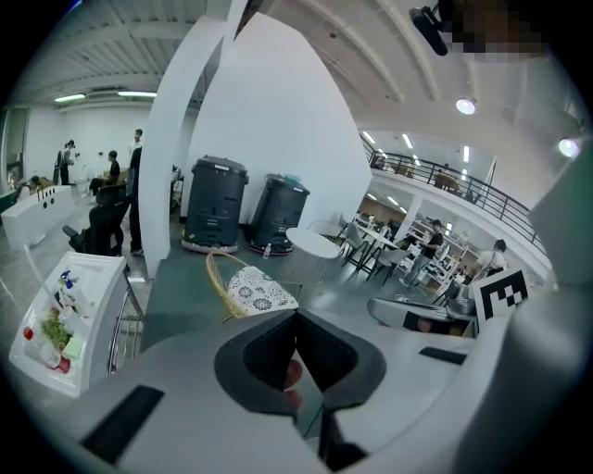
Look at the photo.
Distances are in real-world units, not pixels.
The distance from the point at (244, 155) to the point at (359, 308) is 264 cm.
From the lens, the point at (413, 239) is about 345 cm away.
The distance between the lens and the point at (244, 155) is 180 cm.
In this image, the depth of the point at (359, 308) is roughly 159 cm.
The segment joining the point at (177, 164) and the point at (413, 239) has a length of 625 cm.
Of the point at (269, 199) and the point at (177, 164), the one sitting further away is the point at (177, 164).
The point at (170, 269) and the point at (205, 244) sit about 48 cm from each other.
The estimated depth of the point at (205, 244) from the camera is 146 cm.
